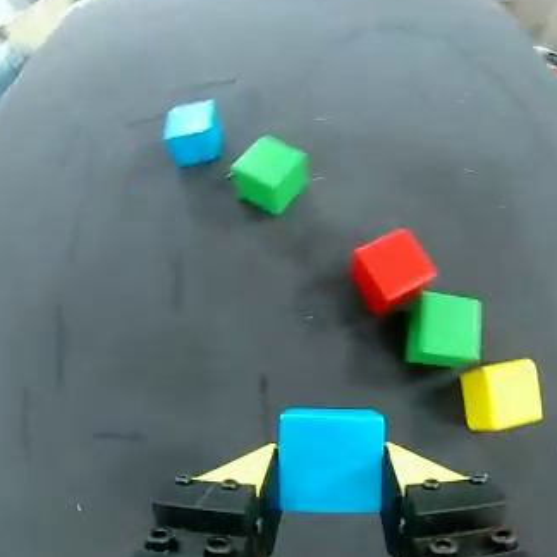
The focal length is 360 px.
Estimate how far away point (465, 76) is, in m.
0.269
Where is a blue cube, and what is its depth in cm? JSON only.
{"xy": [334, 456], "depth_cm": 9.7}
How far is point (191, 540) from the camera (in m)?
0.062
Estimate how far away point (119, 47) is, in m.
0.272
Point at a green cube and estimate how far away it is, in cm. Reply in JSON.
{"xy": [446, 330], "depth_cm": 16.6}
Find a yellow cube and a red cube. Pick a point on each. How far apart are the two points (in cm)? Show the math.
Yellow cube: at (501, 392), depth ~ 15.9 cm
Red cube: at (392, 267), depth ~ 17.5 cm
Offset in the image plane ~ 8.1 cm
Depth offset = 17.5 - 15.9 = 1.6 cm
Distance = sqrt(offset in the image plane**2 + depth offset**2) = sqrt(8.1**2 + 1.6**2) = 8.3 cm
